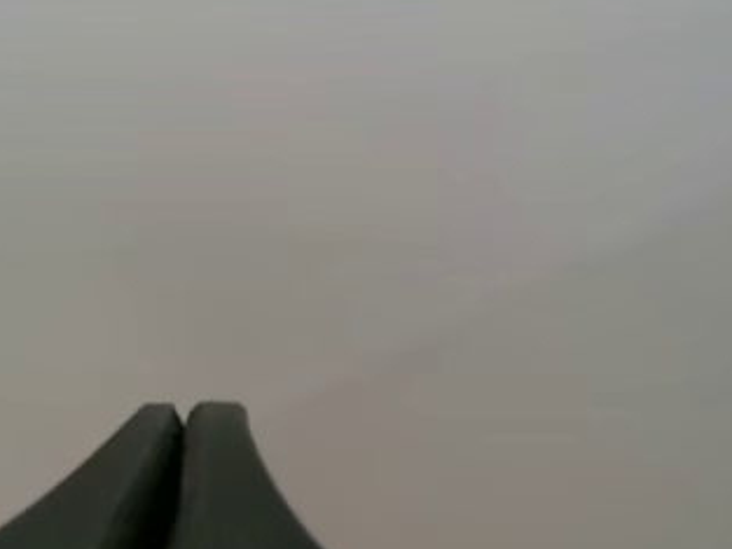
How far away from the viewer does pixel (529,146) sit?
526 mm
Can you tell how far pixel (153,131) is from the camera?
560 mm
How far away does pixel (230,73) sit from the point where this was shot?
539 mm
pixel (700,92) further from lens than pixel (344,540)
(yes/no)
no
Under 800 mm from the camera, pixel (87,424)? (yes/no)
yes
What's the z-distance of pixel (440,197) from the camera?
544 mm
